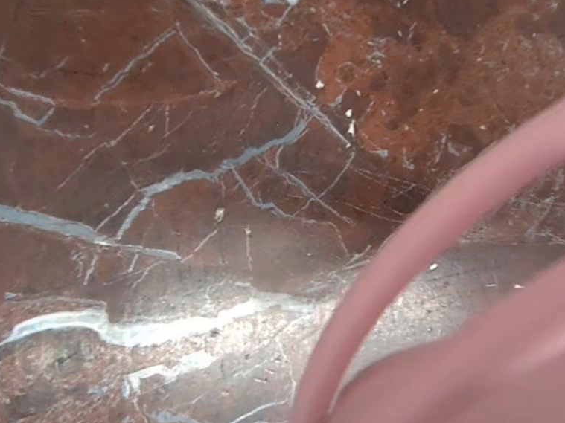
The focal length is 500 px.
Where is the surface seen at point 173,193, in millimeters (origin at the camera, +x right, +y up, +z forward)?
(-39, 6, 182)

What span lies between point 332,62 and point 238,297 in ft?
0.302

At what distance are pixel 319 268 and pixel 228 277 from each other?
0.037 meters

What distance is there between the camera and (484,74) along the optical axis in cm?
20.2

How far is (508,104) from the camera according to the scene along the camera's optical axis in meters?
0.209

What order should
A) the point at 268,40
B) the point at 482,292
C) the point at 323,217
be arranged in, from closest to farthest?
the point at 268,40, the point at 323,217, the point at 482,292

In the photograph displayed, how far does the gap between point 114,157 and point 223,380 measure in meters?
0.096

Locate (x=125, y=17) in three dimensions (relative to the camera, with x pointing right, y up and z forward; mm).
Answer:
(-50, 58, 163)

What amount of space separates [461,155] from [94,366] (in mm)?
166

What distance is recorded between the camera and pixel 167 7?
16.5cm

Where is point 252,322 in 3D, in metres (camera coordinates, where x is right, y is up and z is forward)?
(-0.012, -0.042, 0.204)

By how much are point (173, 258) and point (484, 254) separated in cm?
13.9

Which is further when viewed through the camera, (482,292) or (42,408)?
(482,292)

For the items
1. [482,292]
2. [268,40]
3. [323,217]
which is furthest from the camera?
[482,292]

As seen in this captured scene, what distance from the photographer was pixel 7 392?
0.185 meters

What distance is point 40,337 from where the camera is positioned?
0.600 ft

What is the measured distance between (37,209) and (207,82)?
70mm

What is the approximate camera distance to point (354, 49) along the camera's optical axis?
0.185 metres

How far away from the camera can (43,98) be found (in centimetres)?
16.3

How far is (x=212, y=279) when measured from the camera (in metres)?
0.195

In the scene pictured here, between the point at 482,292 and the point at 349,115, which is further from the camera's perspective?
the point at 482,292

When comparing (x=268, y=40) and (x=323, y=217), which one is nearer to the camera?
(x=268, y=40)

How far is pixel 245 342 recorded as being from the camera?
0.206 m
